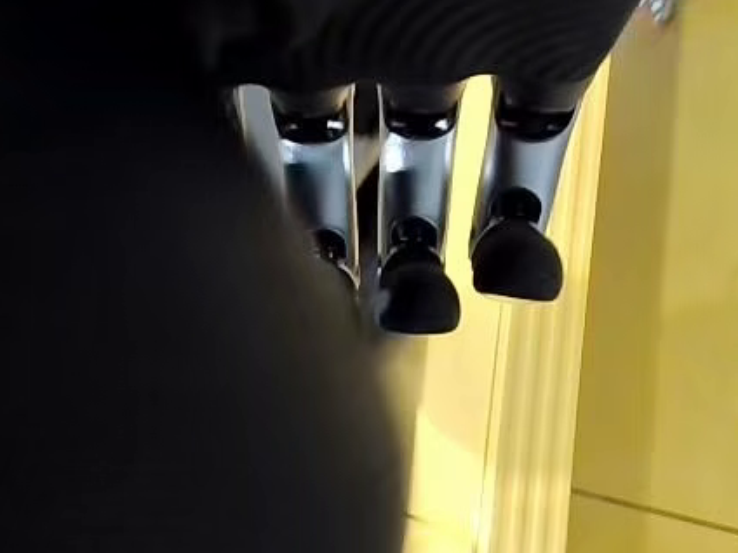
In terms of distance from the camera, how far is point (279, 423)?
7.1 centimetres

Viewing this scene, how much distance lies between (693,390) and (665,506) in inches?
5.11

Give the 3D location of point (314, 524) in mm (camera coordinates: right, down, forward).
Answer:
(-8, 35, 75)

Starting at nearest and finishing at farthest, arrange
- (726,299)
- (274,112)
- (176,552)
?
(176,552)
(274,112)
(726,299)

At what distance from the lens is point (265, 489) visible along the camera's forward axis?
68 millimetres

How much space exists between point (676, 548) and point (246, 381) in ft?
2.087

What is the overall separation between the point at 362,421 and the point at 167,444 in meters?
0.043

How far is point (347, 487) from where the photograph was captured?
84mm

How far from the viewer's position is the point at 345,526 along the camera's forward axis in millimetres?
81

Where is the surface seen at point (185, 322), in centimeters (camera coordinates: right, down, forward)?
(-2.1, 0.5, 6.2)

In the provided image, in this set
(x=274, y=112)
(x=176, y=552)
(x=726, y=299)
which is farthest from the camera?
(x=726, y=299)

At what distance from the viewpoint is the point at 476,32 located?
0.063m

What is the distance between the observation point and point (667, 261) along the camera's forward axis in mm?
643

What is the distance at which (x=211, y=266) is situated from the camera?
0.065 metres

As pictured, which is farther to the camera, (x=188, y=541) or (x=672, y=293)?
(x=672, y=293)

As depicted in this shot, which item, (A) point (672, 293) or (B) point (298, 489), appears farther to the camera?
(A) point (672, 293)

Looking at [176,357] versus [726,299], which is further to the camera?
[726,299]

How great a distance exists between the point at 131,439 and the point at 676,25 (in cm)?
82.8

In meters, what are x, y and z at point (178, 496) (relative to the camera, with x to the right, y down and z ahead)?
(-0.021, 0.025, 0.060)

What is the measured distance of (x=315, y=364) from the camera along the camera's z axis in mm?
80

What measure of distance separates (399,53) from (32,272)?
1.74 inches

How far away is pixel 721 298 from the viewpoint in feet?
1.853

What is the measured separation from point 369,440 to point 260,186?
1.95 inches
